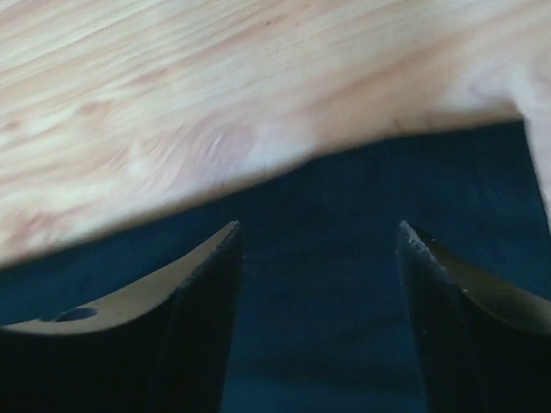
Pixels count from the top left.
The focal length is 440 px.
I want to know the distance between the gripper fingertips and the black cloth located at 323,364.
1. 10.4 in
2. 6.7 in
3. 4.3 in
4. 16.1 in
3
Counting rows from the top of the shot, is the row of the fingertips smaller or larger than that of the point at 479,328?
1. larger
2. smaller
2
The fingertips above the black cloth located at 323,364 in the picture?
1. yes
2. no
1
